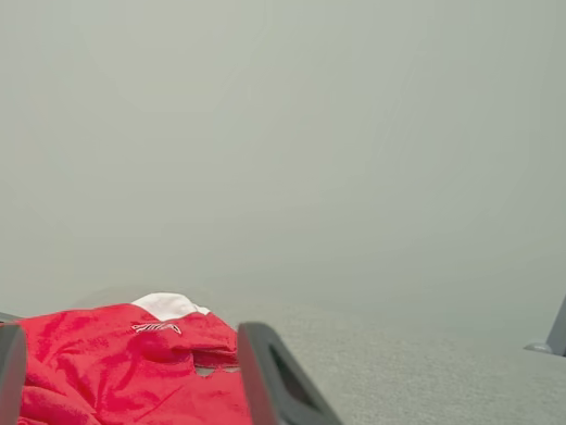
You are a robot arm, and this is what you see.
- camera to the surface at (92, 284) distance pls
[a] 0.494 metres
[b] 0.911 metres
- [b] 0.911 metres
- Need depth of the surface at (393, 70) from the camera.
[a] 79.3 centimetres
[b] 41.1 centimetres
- [a] 79.3 centimetres
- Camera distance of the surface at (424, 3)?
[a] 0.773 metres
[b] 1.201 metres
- [a] 0.773 metres
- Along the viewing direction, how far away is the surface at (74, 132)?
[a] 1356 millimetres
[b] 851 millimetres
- [b] 851 millimetres
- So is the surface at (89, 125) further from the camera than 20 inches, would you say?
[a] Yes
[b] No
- [a] Yes
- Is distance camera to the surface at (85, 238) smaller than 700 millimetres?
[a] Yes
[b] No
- [b] No
